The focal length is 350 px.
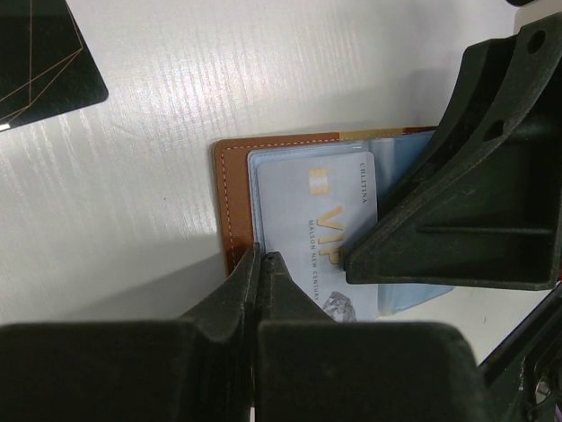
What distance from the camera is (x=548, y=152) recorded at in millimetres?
131

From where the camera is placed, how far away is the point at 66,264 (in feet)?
0.38

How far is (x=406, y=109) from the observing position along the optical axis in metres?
0.20

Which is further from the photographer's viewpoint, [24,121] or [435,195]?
[435,195]

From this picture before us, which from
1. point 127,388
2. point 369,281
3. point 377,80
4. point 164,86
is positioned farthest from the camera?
point 377,80

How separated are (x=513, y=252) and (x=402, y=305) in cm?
5.9

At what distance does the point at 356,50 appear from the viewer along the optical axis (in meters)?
0.18

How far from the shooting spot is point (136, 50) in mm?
122

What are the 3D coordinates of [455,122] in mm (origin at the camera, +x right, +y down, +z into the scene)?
(79, -40, 158)

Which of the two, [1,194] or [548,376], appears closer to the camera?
[1,194]

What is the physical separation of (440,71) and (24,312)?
24.0 cm

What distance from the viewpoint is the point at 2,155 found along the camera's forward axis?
104mm

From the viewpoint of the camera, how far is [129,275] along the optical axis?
127mm

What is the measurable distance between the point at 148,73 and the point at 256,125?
0.151ft

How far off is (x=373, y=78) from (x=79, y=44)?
136 mm

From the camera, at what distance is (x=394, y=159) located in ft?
0.54

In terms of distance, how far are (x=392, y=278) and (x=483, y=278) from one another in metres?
0.04

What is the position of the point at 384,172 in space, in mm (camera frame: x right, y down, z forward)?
(48, -18, 164)

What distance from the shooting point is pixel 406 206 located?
14.7 cm

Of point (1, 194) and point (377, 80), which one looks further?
point (377, 80)

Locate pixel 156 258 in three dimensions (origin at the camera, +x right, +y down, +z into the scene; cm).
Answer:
(-4.7, 1.8, 13.2)

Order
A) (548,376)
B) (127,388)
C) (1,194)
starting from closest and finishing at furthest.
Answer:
(127,388) < (1,194) < (548,376)

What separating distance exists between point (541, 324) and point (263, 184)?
0.36 metres
